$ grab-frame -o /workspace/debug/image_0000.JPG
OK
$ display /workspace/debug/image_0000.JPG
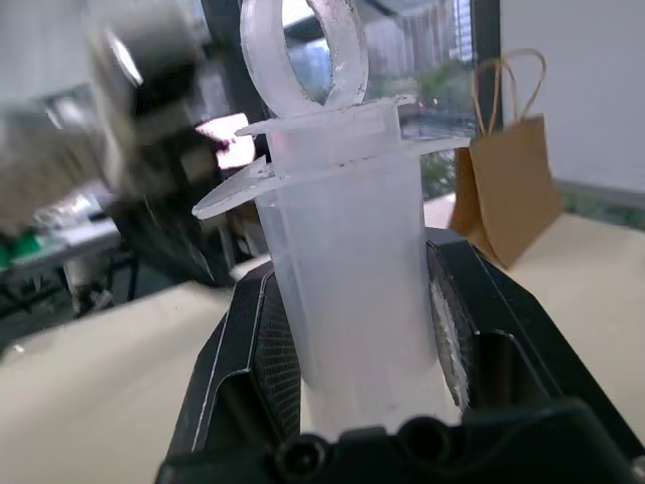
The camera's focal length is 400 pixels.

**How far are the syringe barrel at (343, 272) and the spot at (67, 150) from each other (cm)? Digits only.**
25

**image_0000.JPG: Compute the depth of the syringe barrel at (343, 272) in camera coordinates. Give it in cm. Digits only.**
8

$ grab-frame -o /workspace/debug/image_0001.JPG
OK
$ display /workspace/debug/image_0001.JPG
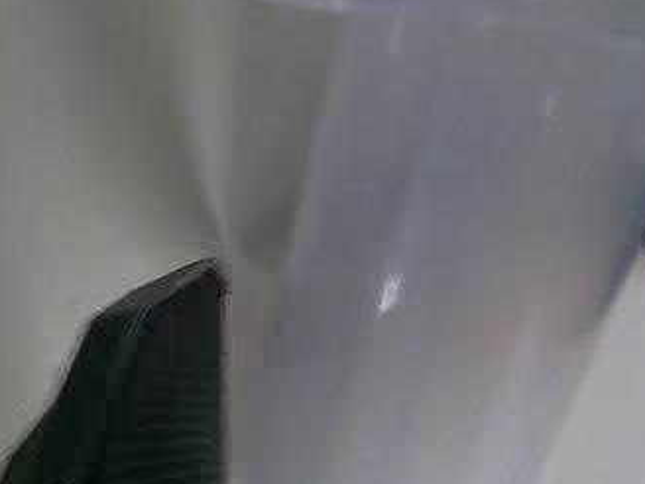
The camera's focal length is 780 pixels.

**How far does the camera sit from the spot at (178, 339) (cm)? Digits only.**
9

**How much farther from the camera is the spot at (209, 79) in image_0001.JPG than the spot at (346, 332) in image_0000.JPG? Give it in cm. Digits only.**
2

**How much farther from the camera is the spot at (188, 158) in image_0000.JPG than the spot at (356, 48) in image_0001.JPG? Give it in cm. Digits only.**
12

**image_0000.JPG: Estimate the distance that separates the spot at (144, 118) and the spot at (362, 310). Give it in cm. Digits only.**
16

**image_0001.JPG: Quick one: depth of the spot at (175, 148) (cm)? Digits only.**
11

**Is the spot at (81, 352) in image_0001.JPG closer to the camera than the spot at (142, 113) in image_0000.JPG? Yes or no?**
Yes.

